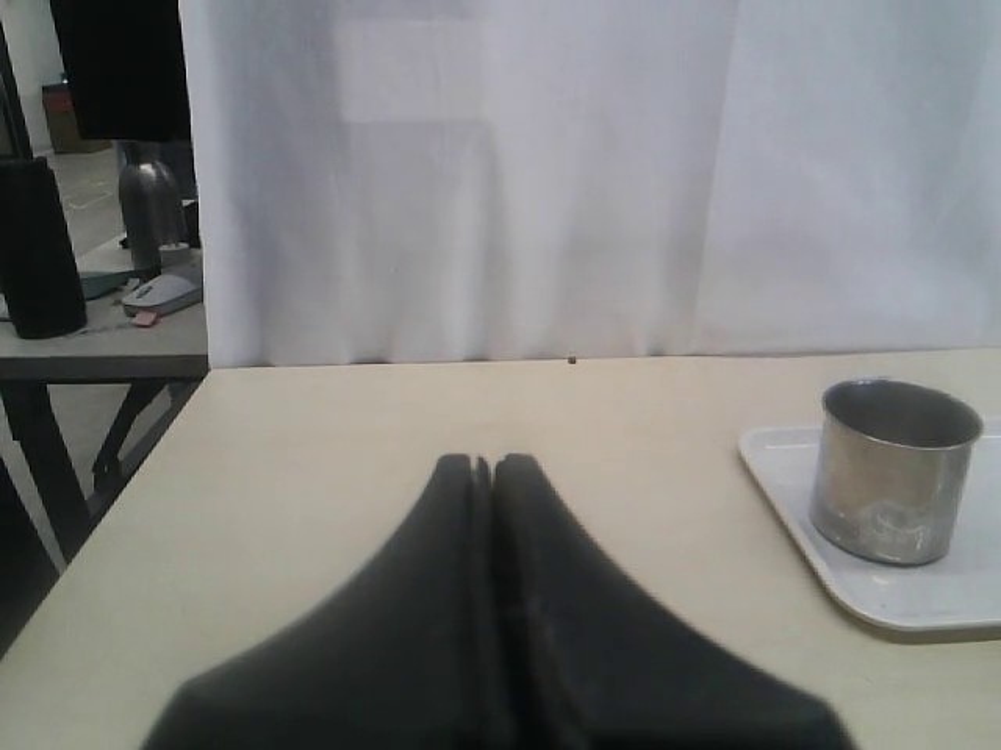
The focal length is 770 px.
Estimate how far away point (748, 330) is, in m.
0.695
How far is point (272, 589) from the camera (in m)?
0.423
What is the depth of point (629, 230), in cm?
65.2
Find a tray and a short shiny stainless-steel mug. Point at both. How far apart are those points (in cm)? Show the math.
Tray: at (954, 592), depth ~ 41.2 cm
Short shiny stainless-steel mug: at (861, 499), depth ~ 41.8 cm
Offset across the image ~ 6.7 cm
Depth offset = 41.8 - 41.2 = 0.6 cm
Distance = sqrt(offset across the image**2 + depth offset**2) = sqrt(6.7**2 + 0.6**2) = 6.7 cm
